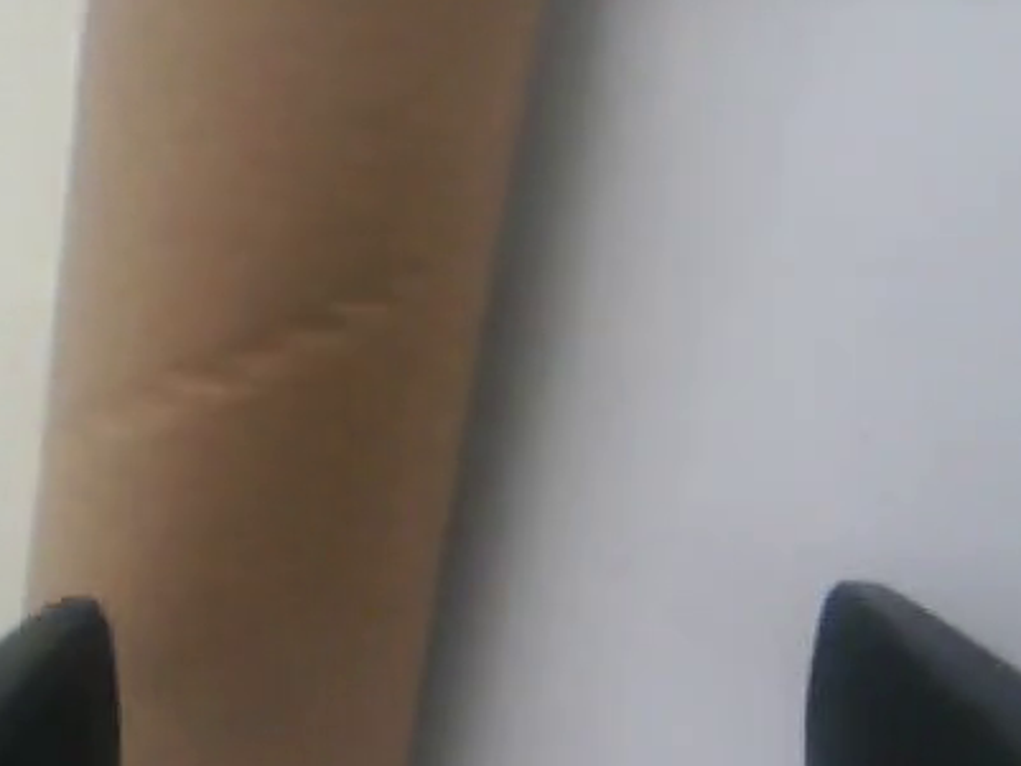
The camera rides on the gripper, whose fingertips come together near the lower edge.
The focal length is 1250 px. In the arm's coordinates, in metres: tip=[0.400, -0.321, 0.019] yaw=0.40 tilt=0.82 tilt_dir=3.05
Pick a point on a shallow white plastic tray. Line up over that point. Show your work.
Shallow white plastic tray: at (877, 309)
Going straight down, the gripper lands at: (704, 672)
Gap right in the picture ≈ 0.021 m
Gap up in the picture ≈ 0.041 m
Picture right, in the arm's axes = (cos(yaw), sin(yaw)) = (cos(0.40), sin(0.40)) = (0.921, 0.389)
Picture up, in the arm's axes = (-sin(yaw), cos(yaw)) = (-0.389, 0.921)
Move = gap right × picture right + gap up × picture up = 0.021 × (0.921, 0.389) + 0.041 × (-0.389, 0.921) = (0.003, 0.046) m
New position = tip + move = (0.400, -0.321) + (0.003, 0.046) = (0.403, -0.275) m
Distance to move = √(0.003² + 0.046²) = 0.046 m
Lined up already (within 0.02 m)? 0.046 ≥ 0.02, so no
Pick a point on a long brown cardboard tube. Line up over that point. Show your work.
Long brown cardboard tube: at (294, 436)
Going straight down, the gripper lands at: (704, 672)
Gap right in the picture ≈ -0.032 m
Gap up in the picture ≈ 0.028 m
Picture right, in the arm's axes = (cos(yaw), sin(yaw)) = (cos(0.40), sin(0.40)) = (0.921, 0.389)
Picture up, in the arm's axes = (-sin(yaw), cos(yaw)) = (-0.389, 0.921)
Move = gap right × picture right + gap up × picture up = -0.032 × (0.921, 0.389) + 0.028 × (-0.389, 0.921) = (-0.040, 0.013) m
New position = tip + move = (0.400, -0.321) + (-0.040, 0.013) = (0.360, -0.308) m
Distance to move = √((-0.040)² + 0.013²) = 0.042 m
Lined up already (within 0.02 m)? 0.042 ≥ 0.02, so no
